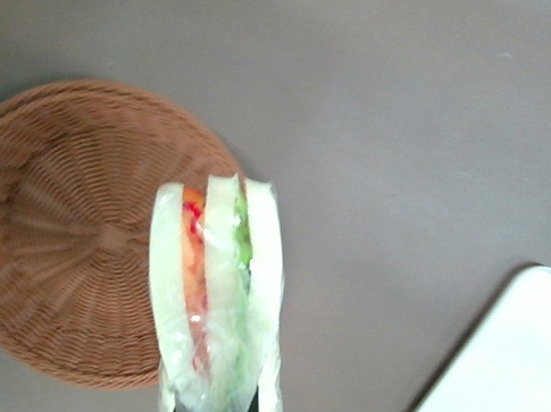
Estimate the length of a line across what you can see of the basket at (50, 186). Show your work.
Physical size ~ 28.0 cm
Edge pixels: (17, 358), (128, 86)
Size in the image = sqrt((128 - 17)**2 + (358 - 86)**2) = 294 px
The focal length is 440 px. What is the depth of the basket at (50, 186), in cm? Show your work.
Distance from the camera = focal length * physical size / size in the image = 440 * 28.0 / 294 = 41.9 cm
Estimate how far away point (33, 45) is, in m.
0.41
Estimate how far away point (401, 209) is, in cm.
46.6
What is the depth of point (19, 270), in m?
0.44
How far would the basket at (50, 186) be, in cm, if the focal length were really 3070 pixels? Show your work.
Distance from the camera = focal length * physical size / size in the image = 3070 * 28.0 / 294 = 292.4 cm
